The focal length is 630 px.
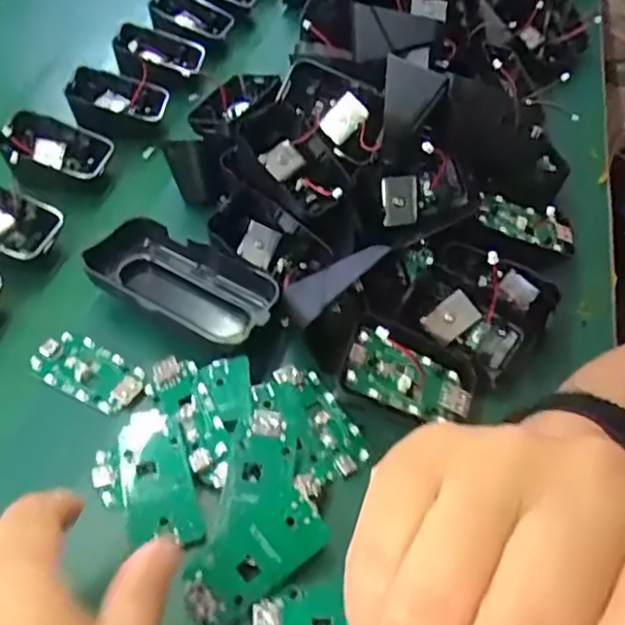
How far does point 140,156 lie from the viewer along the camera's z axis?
467 mm

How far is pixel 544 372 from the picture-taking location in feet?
1.11

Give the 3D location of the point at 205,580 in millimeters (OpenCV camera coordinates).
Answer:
(-44, 111, 261)

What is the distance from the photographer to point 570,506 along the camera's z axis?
0.397ft

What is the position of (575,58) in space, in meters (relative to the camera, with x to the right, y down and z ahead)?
(0.241, -0.232, 0.578)

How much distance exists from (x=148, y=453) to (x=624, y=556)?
226 millimetres

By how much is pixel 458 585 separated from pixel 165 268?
0.947 ft

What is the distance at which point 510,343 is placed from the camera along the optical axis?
34.1 centimetres

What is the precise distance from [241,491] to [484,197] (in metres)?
0.22

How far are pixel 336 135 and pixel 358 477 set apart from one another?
0.21 metres

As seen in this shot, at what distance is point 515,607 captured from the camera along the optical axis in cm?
10.6

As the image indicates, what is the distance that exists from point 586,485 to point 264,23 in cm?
58.8

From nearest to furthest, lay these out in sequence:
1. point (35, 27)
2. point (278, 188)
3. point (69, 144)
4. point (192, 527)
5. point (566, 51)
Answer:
point (192, 527), point (278, 188), point (69, 144), point (566, 51), point (35, 27)

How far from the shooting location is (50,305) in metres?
0.39

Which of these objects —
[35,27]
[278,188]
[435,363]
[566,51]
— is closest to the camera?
[435,363]

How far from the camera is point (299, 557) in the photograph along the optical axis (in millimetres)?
265

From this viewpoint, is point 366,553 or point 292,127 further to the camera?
point 292,127

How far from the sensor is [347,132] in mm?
392

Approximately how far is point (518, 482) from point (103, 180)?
390 millimetres

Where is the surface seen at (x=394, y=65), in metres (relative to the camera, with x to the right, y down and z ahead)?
(0.049, -0.147, 0.377)

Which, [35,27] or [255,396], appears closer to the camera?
[255,396]

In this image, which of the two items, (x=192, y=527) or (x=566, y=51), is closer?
(x=192, y=527)

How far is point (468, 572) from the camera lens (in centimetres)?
11.8
